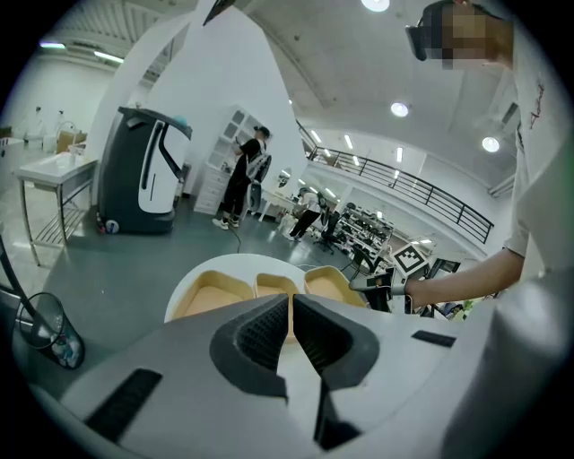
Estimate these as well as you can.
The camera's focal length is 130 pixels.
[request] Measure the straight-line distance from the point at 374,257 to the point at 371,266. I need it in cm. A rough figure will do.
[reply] 274 centimeters
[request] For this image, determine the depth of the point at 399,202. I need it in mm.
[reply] 3683 millimeters
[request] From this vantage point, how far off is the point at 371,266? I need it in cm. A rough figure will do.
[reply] 211 centimeters
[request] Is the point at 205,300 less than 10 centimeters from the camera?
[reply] no
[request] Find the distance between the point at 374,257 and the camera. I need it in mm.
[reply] 4304 millimeters
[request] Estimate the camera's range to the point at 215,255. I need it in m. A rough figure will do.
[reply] 1.33 meters
